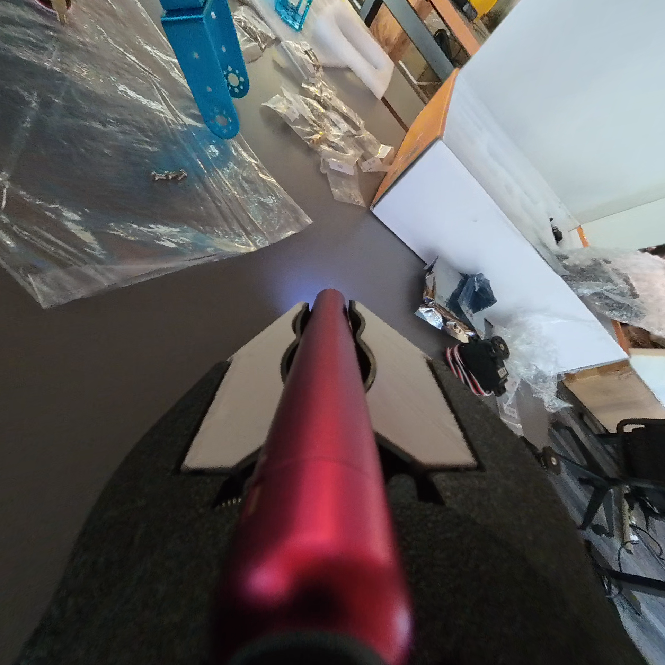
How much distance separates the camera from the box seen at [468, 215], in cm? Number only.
26.1

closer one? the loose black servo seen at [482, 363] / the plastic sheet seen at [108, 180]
plastic sheet

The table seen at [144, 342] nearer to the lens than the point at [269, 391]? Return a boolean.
false

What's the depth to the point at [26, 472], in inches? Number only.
3.9

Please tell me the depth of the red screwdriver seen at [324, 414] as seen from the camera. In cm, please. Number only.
6.1

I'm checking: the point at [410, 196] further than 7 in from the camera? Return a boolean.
true

